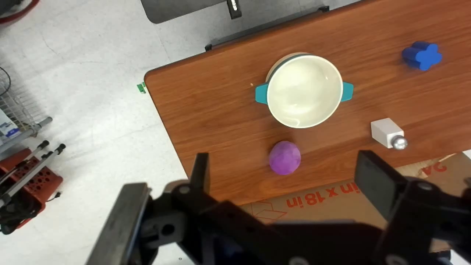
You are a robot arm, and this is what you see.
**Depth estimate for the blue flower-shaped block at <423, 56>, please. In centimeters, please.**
44.2 cm or so.

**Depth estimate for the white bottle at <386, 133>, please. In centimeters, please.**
47.1 cm or so.

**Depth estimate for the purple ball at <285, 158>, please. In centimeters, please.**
53.3 cm or so.

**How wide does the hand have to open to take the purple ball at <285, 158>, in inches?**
That'd be about 2.5 in.

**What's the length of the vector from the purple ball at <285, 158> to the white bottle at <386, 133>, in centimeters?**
Looks like 18.2 cm.

